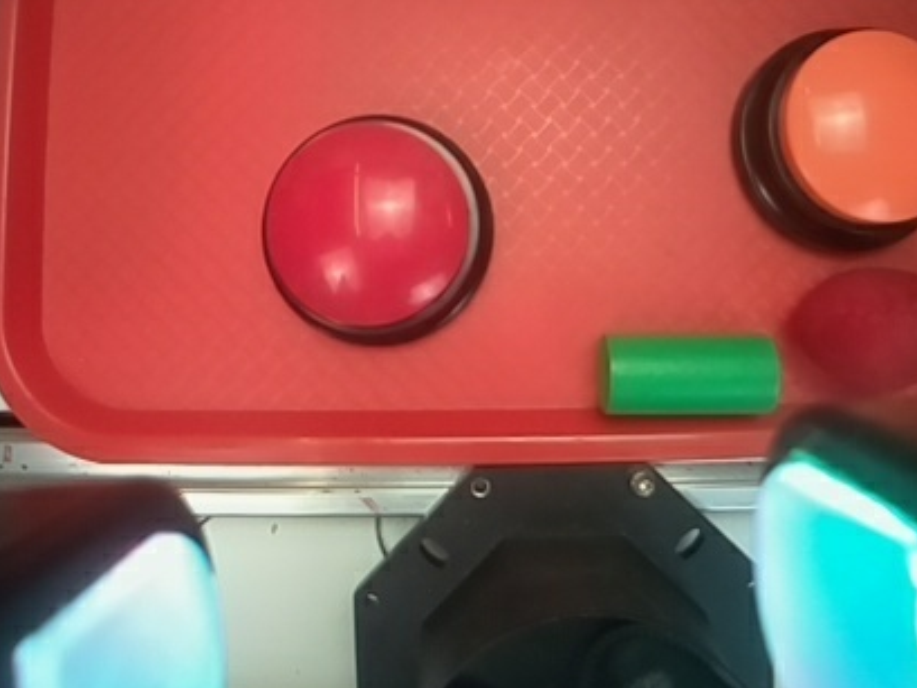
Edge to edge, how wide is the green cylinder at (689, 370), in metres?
0.028 m.
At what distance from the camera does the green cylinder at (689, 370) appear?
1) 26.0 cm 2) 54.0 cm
1)
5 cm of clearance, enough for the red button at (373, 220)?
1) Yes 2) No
2)
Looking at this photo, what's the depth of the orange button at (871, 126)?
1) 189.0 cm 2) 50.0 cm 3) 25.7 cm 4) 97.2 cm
3)
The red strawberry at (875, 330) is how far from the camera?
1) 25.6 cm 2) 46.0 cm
1)
